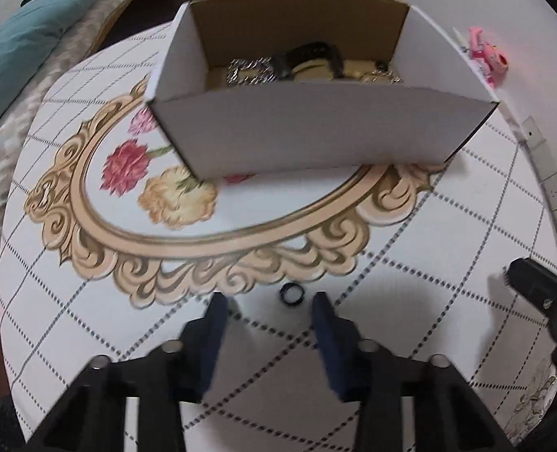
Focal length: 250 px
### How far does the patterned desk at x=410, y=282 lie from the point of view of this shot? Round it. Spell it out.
thirteen centimetres

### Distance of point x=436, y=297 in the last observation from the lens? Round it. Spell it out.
twelve centimetres

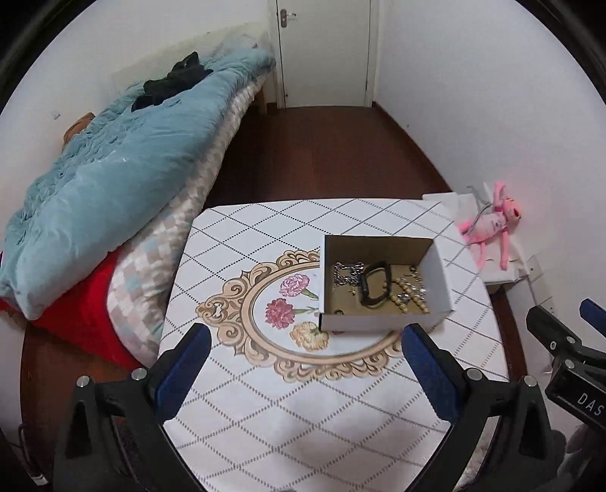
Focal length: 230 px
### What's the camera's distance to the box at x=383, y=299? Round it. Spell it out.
thirty-two centimetres

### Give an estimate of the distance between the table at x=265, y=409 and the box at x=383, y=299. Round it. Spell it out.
twenty-two centimetres

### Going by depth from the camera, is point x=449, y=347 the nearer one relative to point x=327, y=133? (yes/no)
yes

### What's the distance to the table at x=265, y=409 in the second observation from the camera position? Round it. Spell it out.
twenty-five centimetres

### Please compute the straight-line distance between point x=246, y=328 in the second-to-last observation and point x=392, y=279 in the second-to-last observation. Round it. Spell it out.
eight centimetres

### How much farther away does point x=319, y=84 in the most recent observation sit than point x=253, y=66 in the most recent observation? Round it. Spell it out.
sixty-four centimetres

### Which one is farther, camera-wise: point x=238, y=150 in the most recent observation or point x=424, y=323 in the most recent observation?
point x=238, y=150 in the most recent observation

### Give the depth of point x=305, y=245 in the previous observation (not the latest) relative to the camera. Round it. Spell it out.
fourteen centimetres

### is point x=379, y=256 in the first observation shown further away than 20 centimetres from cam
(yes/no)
no

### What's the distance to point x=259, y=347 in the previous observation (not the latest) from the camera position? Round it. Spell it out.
twelve centimetres

